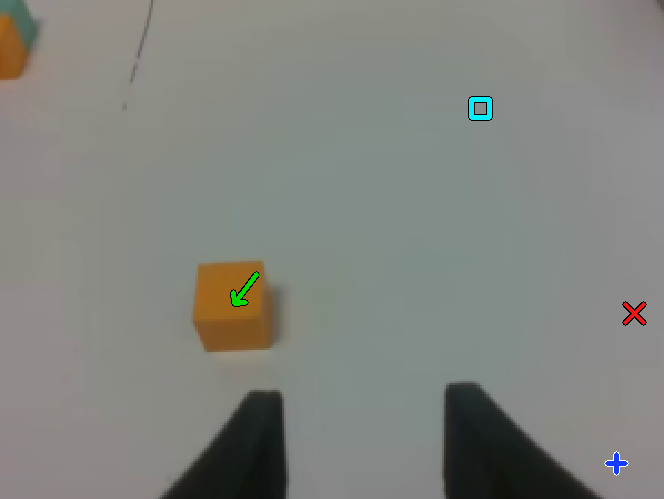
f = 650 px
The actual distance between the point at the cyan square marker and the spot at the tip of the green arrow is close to 11.0 inches.
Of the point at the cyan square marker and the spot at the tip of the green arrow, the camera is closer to the spot at the tip of the green arrow.
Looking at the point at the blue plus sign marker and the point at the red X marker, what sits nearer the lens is the point at the blue plus sign marker.
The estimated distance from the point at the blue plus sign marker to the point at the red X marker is 4.0 inches.
